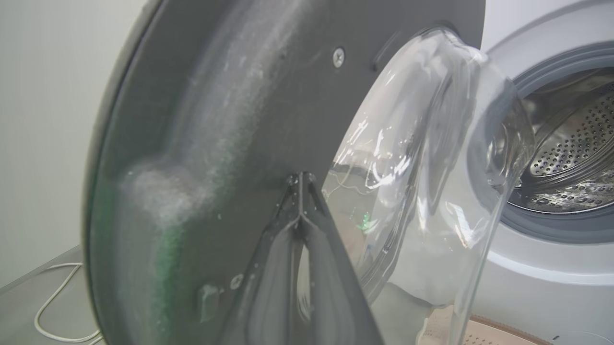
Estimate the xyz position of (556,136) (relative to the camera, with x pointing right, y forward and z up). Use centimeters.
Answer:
(43.2, 38.2, 5.0)

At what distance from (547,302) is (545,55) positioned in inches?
18.89

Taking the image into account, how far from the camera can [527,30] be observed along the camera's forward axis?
13.02 inches

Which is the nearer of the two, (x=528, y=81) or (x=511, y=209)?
(x=528, y=81)

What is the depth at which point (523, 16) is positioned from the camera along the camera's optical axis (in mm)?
316

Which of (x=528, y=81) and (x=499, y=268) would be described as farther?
(x=499, y=268)

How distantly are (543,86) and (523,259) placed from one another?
340mm

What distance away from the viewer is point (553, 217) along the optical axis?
0.433 meters

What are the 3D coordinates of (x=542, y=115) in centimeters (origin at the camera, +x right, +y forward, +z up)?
(39.8, 37.4, 8.4)

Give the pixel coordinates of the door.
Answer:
(239, 96)

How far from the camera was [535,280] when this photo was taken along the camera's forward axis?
0.443 m

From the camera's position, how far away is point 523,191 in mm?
444

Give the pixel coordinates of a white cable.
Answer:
[53,297]

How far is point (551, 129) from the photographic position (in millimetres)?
379

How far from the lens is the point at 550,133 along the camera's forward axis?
0.383 meters

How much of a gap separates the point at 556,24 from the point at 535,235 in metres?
0.369

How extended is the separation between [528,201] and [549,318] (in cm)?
26.5

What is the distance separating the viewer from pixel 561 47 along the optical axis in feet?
1.051
